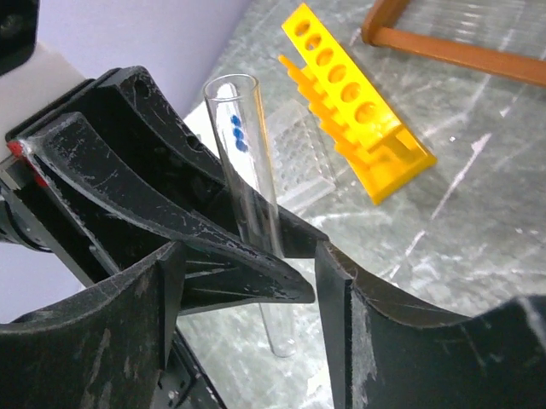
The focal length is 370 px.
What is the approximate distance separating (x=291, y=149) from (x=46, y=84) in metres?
0.39

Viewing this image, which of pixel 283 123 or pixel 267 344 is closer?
pixel 267 344

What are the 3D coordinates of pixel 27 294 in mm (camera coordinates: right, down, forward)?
(-488, 179, 718)

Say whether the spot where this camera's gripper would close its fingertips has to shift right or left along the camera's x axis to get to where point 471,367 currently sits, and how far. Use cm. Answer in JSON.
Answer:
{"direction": "right", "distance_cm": 3.4}

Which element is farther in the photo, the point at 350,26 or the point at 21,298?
the point at 21,298

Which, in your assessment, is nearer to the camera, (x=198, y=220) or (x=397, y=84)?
(x=198, y=220)

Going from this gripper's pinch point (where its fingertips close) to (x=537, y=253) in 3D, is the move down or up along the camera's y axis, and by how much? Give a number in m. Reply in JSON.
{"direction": "down", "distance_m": 0.023}

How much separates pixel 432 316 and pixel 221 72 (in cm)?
67.6

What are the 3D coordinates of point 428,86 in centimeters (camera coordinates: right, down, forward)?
(17.4, -13.2, 41.6)

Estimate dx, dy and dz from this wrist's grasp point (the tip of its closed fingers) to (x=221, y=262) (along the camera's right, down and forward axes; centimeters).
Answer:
(-1.3, 0.7, 1.0)

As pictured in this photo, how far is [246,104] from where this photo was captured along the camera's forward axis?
0.13 metres

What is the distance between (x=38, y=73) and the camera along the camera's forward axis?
142 millimetres

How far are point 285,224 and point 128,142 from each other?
7.6 centimetres

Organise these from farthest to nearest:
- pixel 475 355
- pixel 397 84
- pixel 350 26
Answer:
pixel 350 26 → pixel 397 84 → pixel 475 355

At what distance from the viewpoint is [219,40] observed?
2.330 feet

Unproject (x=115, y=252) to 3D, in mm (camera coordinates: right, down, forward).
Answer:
(-66, 20, 154)

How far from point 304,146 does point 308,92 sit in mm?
84

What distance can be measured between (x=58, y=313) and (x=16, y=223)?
5.09 inches

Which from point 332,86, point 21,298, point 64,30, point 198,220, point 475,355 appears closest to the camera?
point 475,355

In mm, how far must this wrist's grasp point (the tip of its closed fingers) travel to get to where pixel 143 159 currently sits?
61

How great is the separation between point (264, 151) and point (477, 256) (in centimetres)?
28.5

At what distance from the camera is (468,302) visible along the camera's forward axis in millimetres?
334

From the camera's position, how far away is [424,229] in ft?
1.24

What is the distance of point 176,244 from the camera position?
144 mm

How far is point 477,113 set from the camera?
0.38 m

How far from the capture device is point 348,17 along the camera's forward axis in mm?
520

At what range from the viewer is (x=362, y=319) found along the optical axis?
81mm
